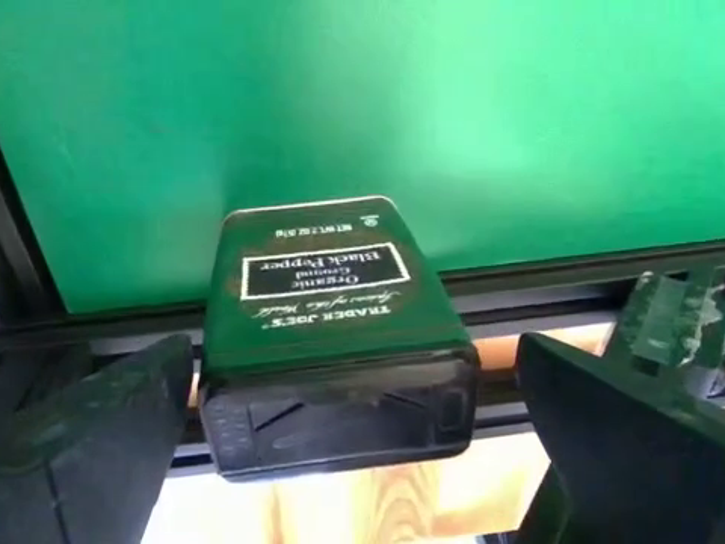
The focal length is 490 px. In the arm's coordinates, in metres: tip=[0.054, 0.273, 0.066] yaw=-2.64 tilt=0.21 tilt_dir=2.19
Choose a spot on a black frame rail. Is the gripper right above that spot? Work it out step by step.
Black frame rail: at (3, 287)
Going straight down, the gripper lands at: (364, 356)
Offset right in the picture: about -0.120 m
Offset up in the picture: about -0.024 m, after correcting for the viewing angle (in raw pixels, the point is above the landing spot)
Picture right, in the arm's axes = (cos(yaw), sin(yaw)) = (cos(-2.64), sin(-2.64)) = (-0.877, -0.481)
Picture up, in the arm's axes = (-sin(yaw), cos(yaw)) = (0.481, -0.877)
Move = offset right * picture right + offset up * picture up = -0.120 * (-0.877, -0.481) + (-0.024) * (0.481, -0.877) = (0.094, 0.079) m
Target = tip + move = (0.054, 0.273) + (0.094, 0.079) = (0.148, 0.352) m
Distance to move = sqrt(0.094^2 + 0.079^2) = 0.123 m
Lined up (within 0.02 m)? 0.123 >= 0.02, so no
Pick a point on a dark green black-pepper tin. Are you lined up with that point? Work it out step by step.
Dark green black-pepper tin: at (334, 340)
Going straight down, the gripper lands at: (364, 356)
Offset right in the picture: about -0.007 m
Offset up in the picture: about 0.006 m
Picture right, in the arm's axes = (cos(yaw), sin(yaw)) = (cos(-2.64), sin(-2.64)) = (-0.877, -0.481)
Picture up, in the arm's axes = (-sin(yaw), cos(yaw)) = (0.481, -0.877)
Move = offset right * picture right + offset up * picture up = -0.007 * (-0.877, -0.481) + 0.006 * (0.481, -0.877) = (0.009, -0.002) m
Target = tip + move = (0.054, 0.273) + (0.009, -0.002) = (0.063, 0.271) m
Distance to move = sqrt(0.009^2 + (-0.002)^2) = 0.009 m
Lined up (within 0.02 m)? 0.009 < 0.02, so yes
